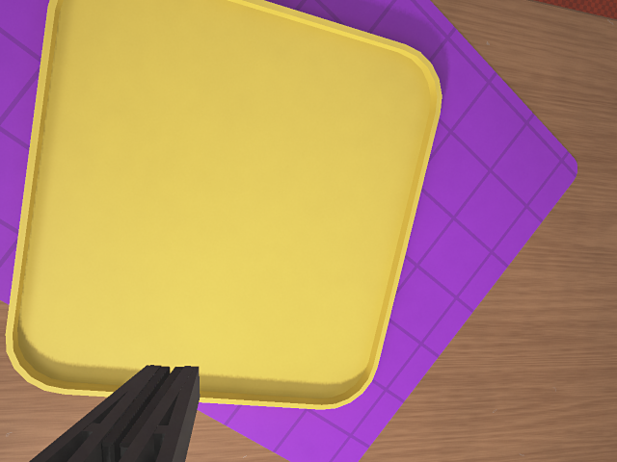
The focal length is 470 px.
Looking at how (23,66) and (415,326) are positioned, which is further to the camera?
(415,326)

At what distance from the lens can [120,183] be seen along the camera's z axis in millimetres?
293

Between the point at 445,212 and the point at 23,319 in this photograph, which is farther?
the point at 445,212

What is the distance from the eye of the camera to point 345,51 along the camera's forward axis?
313 millimetres

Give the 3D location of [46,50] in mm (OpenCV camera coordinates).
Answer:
(-146, -101, 262)

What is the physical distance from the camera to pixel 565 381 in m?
0.422

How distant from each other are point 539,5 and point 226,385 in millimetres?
360

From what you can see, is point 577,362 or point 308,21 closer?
point 308,21

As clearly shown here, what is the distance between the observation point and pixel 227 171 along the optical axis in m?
0.308

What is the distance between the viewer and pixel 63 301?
29.8 cm

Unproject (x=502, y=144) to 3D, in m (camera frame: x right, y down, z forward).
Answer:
(0.149, -0.066, 0.360)

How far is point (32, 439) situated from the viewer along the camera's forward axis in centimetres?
31.3

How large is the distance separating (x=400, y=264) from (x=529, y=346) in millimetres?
157

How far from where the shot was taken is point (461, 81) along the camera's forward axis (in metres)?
0.341

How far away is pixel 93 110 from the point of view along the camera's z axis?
282 millimetres

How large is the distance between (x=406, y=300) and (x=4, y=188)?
28.2 centimetres

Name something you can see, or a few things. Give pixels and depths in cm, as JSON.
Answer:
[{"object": "tray", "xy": [216, 199], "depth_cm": 31.0}]

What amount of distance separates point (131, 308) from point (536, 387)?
1.135 feet
